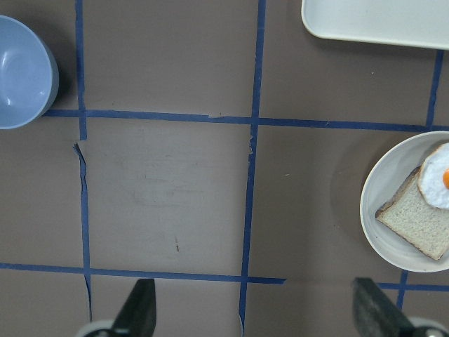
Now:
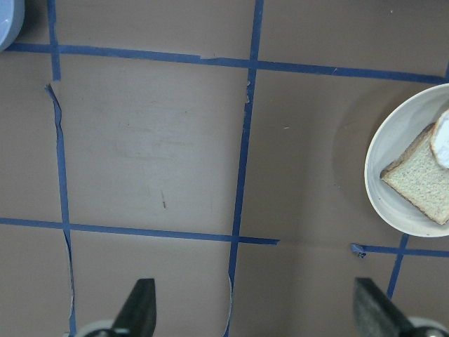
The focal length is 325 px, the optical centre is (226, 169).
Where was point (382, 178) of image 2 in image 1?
[377, 218]
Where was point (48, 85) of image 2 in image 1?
[76, 144]
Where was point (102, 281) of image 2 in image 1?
hidden
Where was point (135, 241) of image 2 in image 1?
hidden
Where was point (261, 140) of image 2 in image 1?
[264, 187]
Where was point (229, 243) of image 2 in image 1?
[238, 283]
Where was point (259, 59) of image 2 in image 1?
[260, 116]
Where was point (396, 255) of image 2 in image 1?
[397, 290]
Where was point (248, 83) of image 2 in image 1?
[251, 137]
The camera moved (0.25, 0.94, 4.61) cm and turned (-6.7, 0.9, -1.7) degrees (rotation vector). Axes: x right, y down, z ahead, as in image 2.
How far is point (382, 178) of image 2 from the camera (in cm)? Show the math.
In image 1: (377, 218)
Lens distortion: small
Without the rotation = (377, 218) rotated by (6.7, -0.9, 1.7) degrees = (368, 184)
Shift in x = 368 - 382 = -14 px
Pixels from centre = 368 - 226 = 142 px
Depth = (focal length * move right - pixels from centre * move ahead) / shift = (325 * 0.25 - 142 * 4.61) / (-14) = (81.25 - 654.62) / (-14) = -573.37 / (-14) = 41.0 cm
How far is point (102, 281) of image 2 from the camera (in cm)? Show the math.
In image 1: hidden, so can't triangulate
Depth by eye ~ 48.7 cm
